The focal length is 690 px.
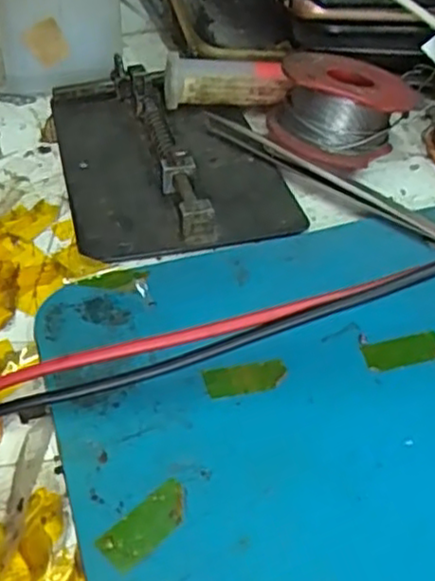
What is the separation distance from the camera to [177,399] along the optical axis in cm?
18.4

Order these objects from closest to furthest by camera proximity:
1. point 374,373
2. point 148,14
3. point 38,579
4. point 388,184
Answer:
point 38,579, point 374,373, point 388,184, point 148,14

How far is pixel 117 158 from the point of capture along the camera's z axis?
0.875 ft

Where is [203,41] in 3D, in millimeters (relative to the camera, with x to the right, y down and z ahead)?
(-6, -111, 301)

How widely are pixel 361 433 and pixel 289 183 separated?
0.110m

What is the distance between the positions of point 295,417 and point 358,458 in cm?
1.8

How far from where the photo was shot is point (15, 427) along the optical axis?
176mm

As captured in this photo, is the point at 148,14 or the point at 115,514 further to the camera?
the point at 148,14

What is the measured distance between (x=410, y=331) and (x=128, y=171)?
119mm

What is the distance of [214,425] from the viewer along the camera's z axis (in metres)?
0.179

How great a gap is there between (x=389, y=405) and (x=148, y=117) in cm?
15.2

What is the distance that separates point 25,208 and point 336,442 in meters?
0.137

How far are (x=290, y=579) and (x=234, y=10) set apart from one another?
27.5 cm

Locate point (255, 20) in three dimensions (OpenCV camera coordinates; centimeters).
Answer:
(1.9, -13.5, 34.0)

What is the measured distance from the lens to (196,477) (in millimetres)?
168

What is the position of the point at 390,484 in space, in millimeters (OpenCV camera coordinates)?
(41, 46, 171)

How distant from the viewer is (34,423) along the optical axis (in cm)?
17.7

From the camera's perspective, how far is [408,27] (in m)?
0.295

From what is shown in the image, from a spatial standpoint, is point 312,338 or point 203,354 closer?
point 203,354

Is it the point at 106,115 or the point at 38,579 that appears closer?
the point at 38,579

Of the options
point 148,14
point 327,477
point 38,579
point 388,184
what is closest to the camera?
point 38,579

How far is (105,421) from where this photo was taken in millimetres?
178

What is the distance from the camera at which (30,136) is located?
0.282 m
